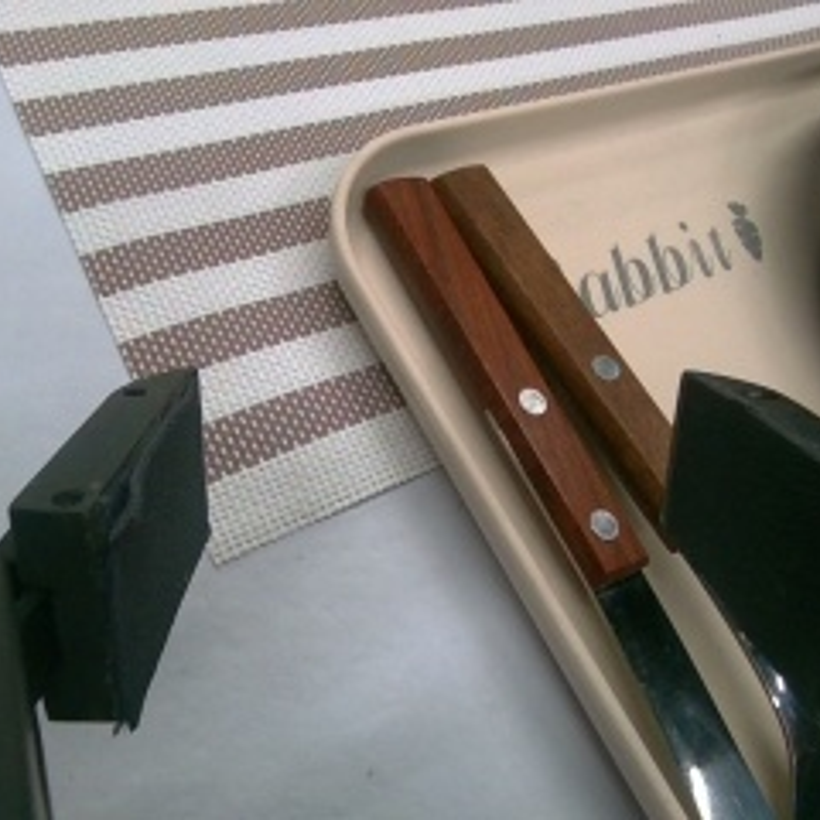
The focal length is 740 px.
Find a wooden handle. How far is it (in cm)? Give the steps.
Position in the image: (459, 305)
Edge pixels: (386, 183), (622, 576)
Span in the image = √((622 − 386)² + (576 − 183)²) = 458 px
Real span ≈ 9.8 cm
Depth = focal length × real span / span in the image = 740 × 9.8 / 458 = 15.8 cm
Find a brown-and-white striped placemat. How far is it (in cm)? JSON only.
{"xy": [199, 107], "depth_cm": 18.1}
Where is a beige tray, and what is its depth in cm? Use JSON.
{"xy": [626, 162], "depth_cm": 20.8}
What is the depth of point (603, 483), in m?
0.14
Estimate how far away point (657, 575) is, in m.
0.15
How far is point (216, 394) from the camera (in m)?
0.15
